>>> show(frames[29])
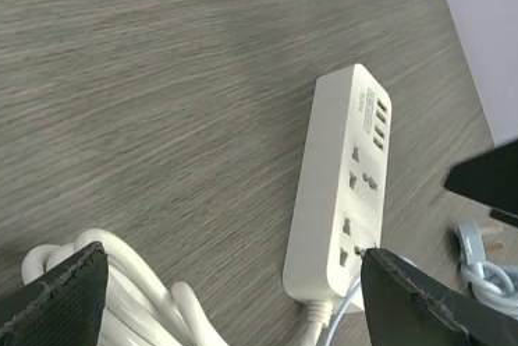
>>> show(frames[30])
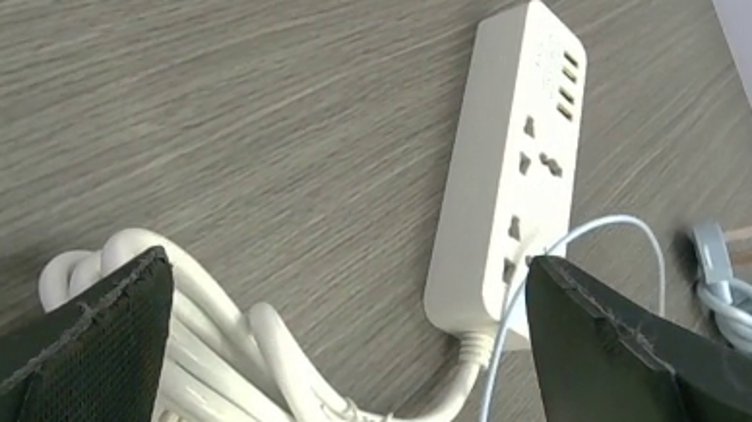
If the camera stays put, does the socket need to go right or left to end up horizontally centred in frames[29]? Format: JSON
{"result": "left"}
